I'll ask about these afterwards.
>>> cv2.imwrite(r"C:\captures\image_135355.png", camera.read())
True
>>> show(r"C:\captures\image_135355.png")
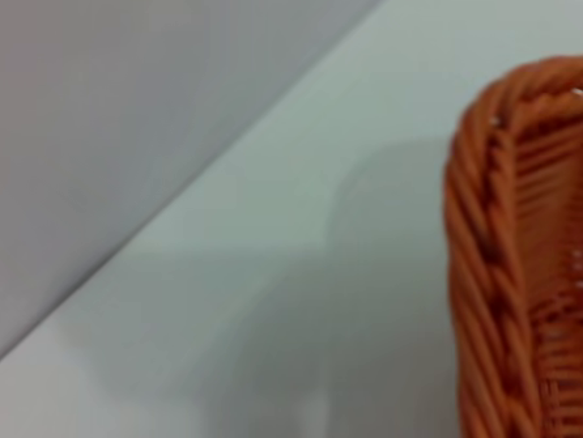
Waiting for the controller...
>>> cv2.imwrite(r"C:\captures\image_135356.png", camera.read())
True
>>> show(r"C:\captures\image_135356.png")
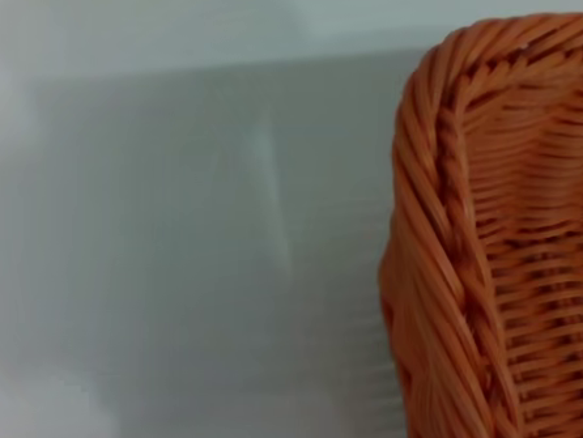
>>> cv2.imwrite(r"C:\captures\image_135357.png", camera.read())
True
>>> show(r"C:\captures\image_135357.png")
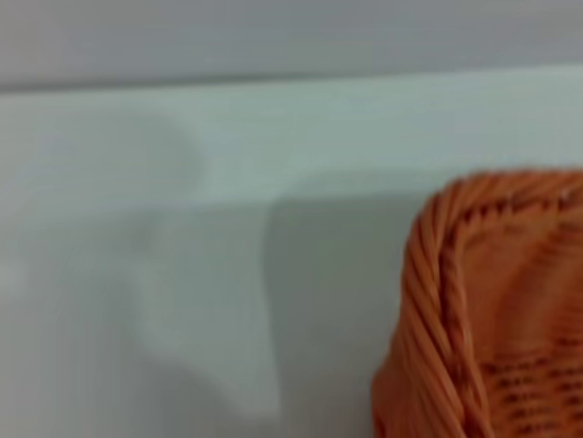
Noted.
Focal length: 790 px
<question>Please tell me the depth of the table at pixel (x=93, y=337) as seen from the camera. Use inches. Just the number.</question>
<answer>11.4</answer>
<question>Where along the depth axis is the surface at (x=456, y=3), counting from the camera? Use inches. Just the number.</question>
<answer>12.2</answer>
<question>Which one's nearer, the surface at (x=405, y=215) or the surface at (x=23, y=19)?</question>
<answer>surface at (x=23, y=19)</answer>
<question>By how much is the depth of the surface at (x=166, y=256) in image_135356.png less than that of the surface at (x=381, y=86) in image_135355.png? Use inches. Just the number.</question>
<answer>2.0</answer>
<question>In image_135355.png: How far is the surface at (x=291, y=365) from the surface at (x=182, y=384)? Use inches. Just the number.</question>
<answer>1.6</answer>
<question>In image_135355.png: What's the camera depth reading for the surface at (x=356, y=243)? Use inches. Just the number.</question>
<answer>12.3</answer>
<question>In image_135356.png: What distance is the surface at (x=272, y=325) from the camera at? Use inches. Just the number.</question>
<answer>11.2</answer>
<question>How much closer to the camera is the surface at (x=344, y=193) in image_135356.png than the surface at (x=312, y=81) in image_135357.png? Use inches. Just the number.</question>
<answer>1.8</answer>
